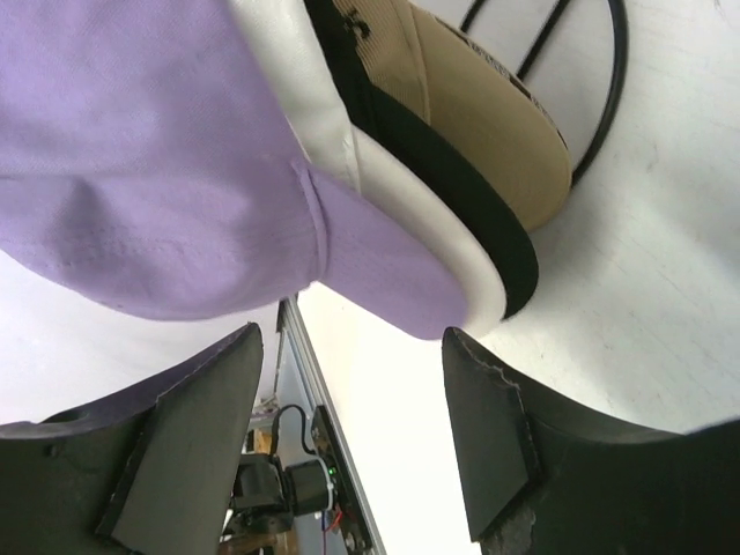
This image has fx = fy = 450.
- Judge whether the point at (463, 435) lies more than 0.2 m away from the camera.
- no
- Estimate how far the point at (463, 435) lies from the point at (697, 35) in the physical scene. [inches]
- About 6.8 in.
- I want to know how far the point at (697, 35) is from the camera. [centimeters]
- The camera is 16.8 cm from the point at (697, 35).
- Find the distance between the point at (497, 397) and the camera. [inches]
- Depth: 3.4 in.
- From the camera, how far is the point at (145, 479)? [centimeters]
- Close to 7.3 cm.
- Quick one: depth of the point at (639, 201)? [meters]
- Estimated at 0.193 m.
